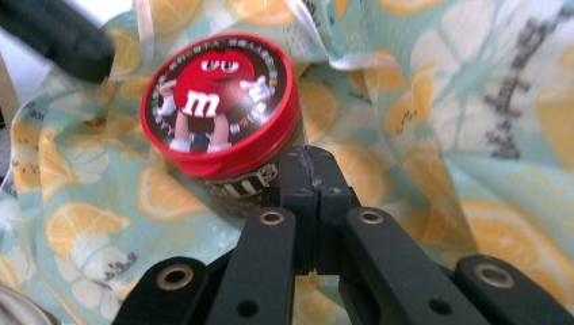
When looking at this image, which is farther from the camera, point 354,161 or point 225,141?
point 354,161

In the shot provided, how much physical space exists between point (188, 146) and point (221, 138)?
0.041 ft

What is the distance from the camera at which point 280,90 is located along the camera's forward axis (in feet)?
0.36

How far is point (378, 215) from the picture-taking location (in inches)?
2.90

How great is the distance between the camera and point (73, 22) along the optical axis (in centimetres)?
13.0

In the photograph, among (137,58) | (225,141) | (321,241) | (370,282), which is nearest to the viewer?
(370,282)

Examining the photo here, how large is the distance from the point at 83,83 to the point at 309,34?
123 mm

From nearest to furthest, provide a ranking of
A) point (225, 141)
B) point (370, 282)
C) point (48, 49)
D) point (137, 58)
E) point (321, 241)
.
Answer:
point (370, 282) < point (321, 241) < point (225, 141) < point (48, 49) < point (137, 58)

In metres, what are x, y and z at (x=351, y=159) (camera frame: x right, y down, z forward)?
(0.038, -0.002, 0.171)

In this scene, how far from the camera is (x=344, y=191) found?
80 mm

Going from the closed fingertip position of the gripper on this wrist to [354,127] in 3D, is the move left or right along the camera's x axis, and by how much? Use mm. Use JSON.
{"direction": "right", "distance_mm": 32}

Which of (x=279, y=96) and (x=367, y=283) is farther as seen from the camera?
(x=279, y=96)

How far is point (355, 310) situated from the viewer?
0.228ft

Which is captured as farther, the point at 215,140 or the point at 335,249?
the point at 215,140

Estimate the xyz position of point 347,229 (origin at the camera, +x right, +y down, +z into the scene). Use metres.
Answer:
(0.015, 0.016, 0.071)

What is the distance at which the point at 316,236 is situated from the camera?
0.08 metres

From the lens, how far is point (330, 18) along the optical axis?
174mm

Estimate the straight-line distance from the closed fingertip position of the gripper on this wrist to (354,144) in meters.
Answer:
0.07

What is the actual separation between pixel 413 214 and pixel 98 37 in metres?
0.17

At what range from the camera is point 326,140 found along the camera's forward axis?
18.0 centimetres

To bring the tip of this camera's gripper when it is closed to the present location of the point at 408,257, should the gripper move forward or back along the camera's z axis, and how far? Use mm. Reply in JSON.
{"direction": "back", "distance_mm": 54}

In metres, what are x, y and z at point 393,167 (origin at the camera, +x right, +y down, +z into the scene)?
(0.059, 0.003, 0.164)

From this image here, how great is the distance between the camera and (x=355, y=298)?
7.1cm

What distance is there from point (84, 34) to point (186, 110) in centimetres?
6.7

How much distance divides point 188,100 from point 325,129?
0.307 ft

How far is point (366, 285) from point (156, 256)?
98 millimetres

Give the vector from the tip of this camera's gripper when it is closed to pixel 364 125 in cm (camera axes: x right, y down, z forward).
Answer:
(3.9, -2.9, 6.6)
